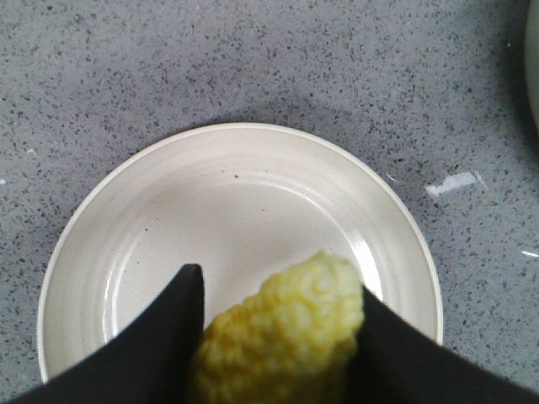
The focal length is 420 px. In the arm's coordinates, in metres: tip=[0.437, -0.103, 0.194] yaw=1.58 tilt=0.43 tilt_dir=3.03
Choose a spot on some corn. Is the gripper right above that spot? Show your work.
Corn: pixel (281, 348)
Going straight down, the gripper lands at: (260, 288)
Error right in the picture ≈ 0.002 m
Error up in the picture ≈ -0.005 m
Picture right, in the arm's axes = (cos(yaw), sin(yaw)) = (cos(1.58), sin(1.58)) = (-0.009, 1.000)
Picture up, in the arm's axes = (-sin(yaw), cos(yaw)) = (-1.000, -0.009)
Move = error right × picture right + error up × picture up = 0.002 × (-0.009, 1.000) + (-0.005) × (-1.000, -0.009) = (0.005, 0.002) m
Goal = tip + move = (0.437, -0.103) + (0.005, 0.002) = (0.442, -0.101) m
Distance to move = √(0.005² + 0.002²) = 0.005 m
Lined up (within 0.02 m)? 0.005 < 0.02, so yes
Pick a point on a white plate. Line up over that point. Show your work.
White plate: pixel (242, 199)
Going straight down, the gripper lands at: (260, 288)
Error right in the picture ≈ -0.002 m
Error up in the picture ≈ 0.027 m
Picture right, in the arm's axes = (cos(yaw), sin(yaw)) = (cos(1.58), sin(1.58)) = (-0.009, 1.000)
Picture up, in the arm's axes = (-sin(yaw), cos(yaw)) = (-1.000, -0.009)
Move = error right × picture right + error up × picture up = -0.002 × (-0.009, 1.000) + 0.027 × (-1.000, -0.009) = (-0.027, -0.002) m
Goal = tip + move = (0.437, -0.103) + (-0.027, -0.002) = (0.410, -0.105) m
Distance to move = √((-0.027)² + (-0.002)²) = 0.027 m
Lined up before moving (within 0.02 m)? 0.027 ≥ 0.02, so no
